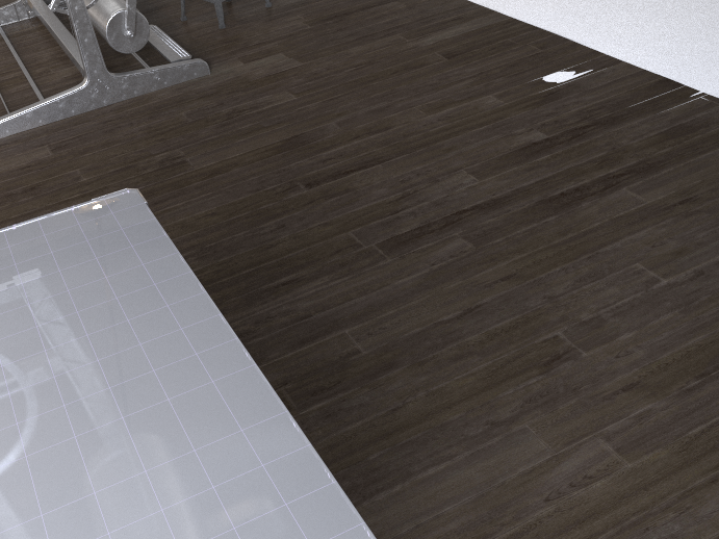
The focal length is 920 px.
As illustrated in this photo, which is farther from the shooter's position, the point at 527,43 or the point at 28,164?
the point at 527,43

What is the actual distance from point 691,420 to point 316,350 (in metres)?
0.91

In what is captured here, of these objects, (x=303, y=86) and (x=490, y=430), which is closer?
(x=490, y=430)

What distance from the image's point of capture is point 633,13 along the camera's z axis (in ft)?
13.4

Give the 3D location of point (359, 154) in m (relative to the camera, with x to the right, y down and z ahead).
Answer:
(0.00, -0.41, 3.28)

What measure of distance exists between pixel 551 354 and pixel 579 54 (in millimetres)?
1915

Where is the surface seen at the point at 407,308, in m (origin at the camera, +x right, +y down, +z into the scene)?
(0.13, 0.10, 2.48)

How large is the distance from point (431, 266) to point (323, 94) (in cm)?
141

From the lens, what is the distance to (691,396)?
207 cm

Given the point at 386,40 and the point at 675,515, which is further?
the point at 386,40

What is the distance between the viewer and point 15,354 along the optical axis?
122 cm

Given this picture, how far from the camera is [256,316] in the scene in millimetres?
2545

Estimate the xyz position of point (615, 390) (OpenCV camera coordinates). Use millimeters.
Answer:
(582, 275, 2123)

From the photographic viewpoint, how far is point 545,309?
240 centimetres

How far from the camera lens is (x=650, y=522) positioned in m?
1.81

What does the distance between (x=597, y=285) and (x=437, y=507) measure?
0.85 m

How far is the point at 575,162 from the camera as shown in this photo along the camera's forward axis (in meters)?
3.02

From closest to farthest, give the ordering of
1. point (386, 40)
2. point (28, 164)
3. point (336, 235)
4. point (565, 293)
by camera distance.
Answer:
point (565, 293) → point (336, 235) → point (28, 164) → point (386, 40)

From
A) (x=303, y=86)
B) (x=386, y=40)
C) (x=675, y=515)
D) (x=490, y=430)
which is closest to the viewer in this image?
(x=675, y=515)

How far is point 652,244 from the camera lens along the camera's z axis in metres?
2.58

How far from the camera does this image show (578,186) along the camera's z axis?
289cm

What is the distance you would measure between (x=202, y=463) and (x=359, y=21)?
377 centimetres

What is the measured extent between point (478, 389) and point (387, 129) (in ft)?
4.86
